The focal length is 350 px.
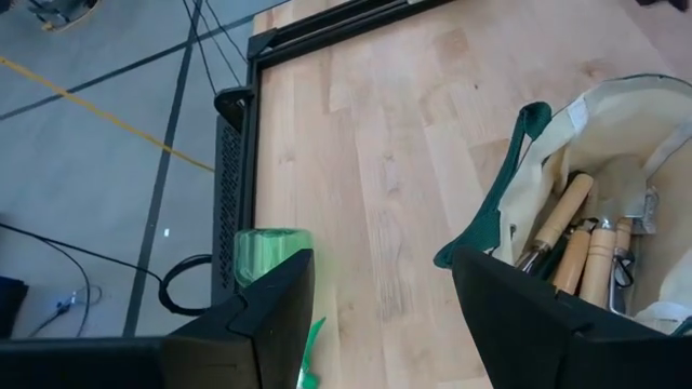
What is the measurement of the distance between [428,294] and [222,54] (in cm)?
241.1

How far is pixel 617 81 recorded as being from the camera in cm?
25.4

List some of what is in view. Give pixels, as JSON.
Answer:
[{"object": "spray bottle", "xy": [270, 257]}]

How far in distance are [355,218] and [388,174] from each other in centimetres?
7.2

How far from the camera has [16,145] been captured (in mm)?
2626

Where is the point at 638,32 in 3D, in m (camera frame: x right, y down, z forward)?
(0.356, -0.203, 0.426)

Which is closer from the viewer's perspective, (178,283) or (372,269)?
(372,269)

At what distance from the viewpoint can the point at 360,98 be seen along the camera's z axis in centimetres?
52.8

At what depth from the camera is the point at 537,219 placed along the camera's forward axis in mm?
337

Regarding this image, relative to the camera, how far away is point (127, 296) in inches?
63.43

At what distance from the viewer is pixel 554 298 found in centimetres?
7.0

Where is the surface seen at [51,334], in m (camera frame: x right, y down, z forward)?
(-1.422, 0.652, 1.657)

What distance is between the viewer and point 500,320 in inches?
3.10

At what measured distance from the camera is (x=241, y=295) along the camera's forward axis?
7.4cm

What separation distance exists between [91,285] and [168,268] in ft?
1.544

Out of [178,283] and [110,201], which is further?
[110,201]

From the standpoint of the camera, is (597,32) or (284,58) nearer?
(597,32)

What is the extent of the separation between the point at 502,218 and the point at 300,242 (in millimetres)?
225
